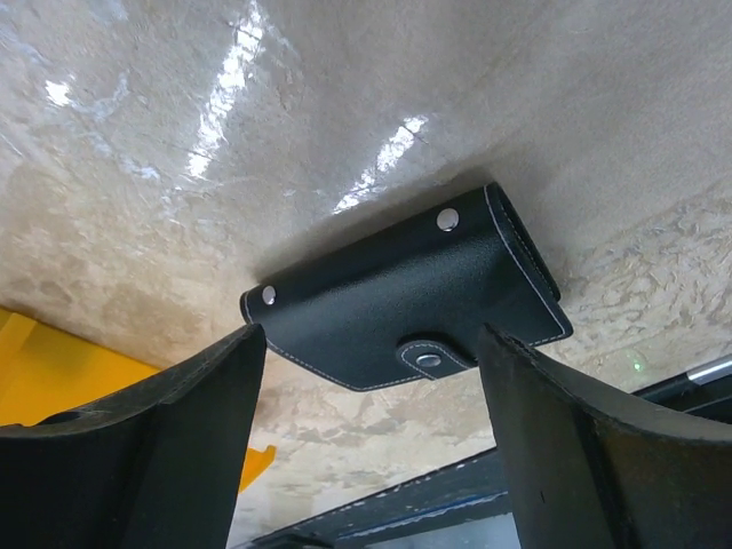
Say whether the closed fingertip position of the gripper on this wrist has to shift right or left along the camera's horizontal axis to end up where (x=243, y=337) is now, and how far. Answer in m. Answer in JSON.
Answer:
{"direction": "left", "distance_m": 0.036}

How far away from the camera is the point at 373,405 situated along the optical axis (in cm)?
26.7

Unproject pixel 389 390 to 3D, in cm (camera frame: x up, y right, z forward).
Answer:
(-6.1, 0.8, 25.1)

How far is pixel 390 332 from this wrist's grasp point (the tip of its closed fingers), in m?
0.020

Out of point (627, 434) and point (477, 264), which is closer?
point (627, 434)

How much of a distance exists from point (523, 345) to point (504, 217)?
37 millimetres

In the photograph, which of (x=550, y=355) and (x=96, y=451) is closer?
(x=96, y=451)

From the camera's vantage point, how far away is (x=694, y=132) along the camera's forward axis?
12.0 cm

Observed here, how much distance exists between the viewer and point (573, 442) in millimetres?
80

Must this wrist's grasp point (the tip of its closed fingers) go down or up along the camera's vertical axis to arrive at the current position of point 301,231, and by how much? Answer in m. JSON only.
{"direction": "up", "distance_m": 0.035}

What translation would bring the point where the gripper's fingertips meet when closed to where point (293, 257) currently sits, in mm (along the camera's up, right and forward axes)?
(27, -29, 19)

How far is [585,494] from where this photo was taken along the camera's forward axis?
3.00 inches

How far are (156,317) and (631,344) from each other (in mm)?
217

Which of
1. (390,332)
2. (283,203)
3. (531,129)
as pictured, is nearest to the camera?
(531,129)

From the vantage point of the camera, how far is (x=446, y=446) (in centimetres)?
31.5

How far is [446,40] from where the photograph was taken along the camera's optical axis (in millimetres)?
105

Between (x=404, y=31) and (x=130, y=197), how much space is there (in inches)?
4.08

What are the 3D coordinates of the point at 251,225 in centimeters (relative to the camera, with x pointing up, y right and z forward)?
(1.9, -4.3, 15.6)

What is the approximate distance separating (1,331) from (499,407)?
8.18 inches

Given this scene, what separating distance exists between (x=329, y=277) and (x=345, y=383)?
70 mm

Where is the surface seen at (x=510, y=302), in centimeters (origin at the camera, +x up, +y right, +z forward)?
(-0.7, 4.5, 15.1)

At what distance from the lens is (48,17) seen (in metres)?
0.107

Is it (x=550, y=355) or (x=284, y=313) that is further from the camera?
(x=550, y=355)

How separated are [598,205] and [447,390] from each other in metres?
0.138

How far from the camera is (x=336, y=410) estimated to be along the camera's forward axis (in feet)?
0.902

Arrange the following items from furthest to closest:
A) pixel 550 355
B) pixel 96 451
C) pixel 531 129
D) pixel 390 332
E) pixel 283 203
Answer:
1. pixel 550 355
2. pixel 390 332
3. pixel 283 203
4. pixel 531 129
5. pixel 96 451

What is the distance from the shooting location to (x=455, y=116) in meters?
0.120
